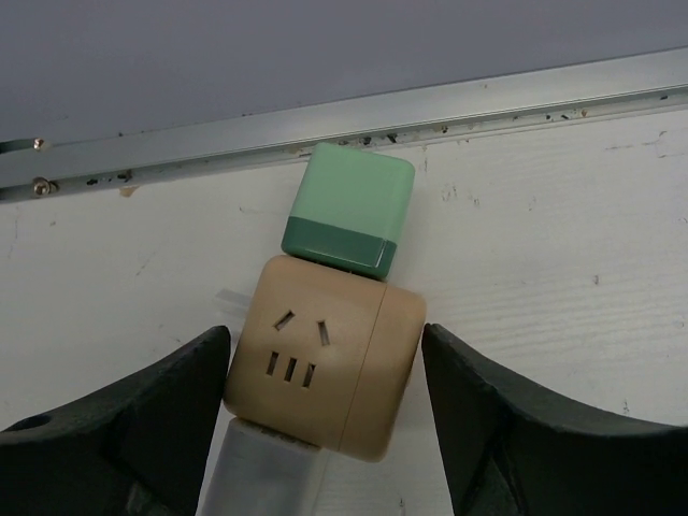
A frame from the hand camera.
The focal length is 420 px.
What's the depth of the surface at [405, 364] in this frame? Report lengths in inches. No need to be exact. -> It's about 5 in away.
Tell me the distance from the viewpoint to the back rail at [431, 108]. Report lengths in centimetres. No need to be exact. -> 21 cm or so.
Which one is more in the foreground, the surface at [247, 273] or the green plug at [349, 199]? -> The nearer one is the green plug at [349, 199].
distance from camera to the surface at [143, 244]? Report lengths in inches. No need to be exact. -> Depth: 8 in.
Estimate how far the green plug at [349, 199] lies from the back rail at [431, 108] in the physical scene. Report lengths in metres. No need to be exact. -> They're about 0.09 m apart.
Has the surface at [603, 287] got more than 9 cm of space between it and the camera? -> yes
